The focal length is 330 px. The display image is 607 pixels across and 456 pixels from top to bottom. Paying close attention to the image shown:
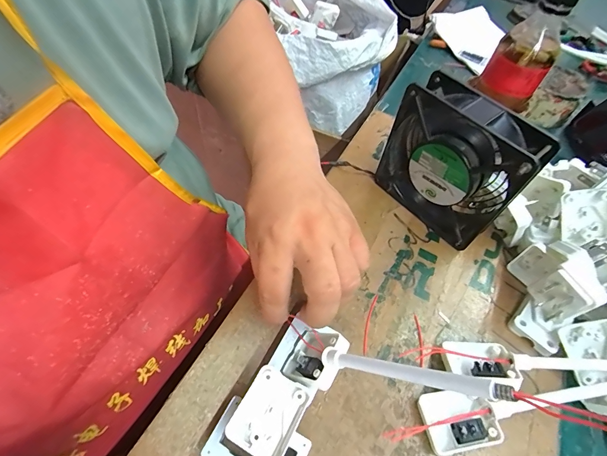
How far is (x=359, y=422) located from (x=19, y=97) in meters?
0.28

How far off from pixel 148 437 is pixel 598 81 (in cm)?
77.0

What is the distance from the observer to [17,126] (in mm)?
150

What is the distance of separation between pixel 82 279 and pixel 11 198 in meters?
0.05

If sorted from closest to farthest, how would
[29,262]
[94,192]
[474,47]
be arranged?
[29,262]
[94,192]
[474,47]

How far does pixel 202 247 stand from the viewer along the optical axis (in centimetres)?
31.2

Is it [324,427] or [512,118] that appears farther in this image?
[512,118]

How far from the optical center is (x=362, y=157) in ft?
1.28

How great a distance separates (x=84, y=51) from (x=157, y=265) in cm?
13.3

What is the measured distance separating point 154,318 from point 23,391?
8.2cm

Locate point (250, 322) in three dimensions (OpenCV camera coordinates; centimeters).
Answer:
(-4.3, 7.9, 27.1)

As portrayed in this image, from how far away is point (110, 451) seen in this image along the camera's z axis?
0.27 m

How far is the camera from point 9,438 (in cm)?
19.3

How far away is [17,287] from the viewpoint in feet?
0.56

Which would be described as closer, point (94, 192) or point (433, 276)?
point (94, 192)

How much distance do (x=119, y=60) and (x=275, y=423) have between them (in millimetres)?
243

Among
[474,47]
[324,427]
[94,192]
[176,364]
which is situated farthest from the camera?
[474,47]

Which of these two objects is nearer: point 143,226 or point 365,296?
point 143,226

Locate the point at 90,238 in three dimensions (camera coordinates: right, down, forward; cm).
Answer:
(-11.7, 0.6, 18.3)

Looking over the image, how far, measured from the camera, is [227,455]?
20.5 cm

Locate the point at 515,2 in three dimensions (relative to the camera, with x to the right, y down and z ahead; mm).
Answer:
(442, -468, 689)

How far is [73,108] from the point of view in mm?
173

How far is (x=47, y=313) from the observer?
0.18 metres
